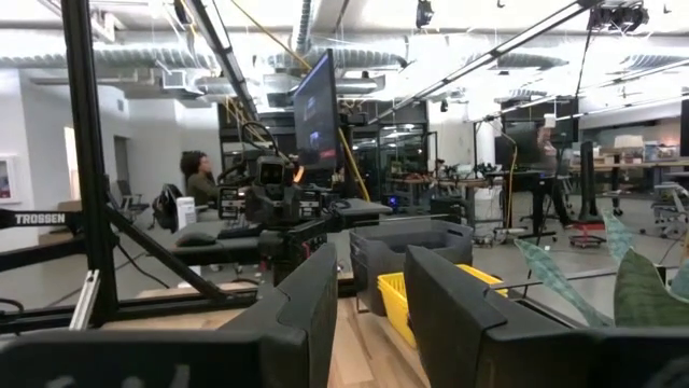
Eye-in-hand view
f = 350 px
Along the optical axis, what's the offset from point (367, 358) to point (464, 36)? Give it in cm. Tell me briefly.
352 cm farther.
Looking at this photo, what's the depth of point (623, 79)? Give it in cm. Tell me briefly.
428 cm from the camera.
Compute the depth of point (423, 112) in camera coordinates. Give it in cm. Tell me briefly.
484 cm or so.
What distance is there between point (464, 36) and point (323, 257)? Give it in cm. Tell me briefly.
Somewhere around 459 cm.
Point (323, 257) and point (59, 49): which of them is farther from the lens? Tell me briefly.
That's point (59, 49).
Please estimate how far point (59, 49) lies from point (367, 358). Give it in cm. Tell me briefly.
Close to 449 cm.
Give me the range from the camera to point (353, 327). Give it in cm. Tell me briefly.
Maybe 63 cm.
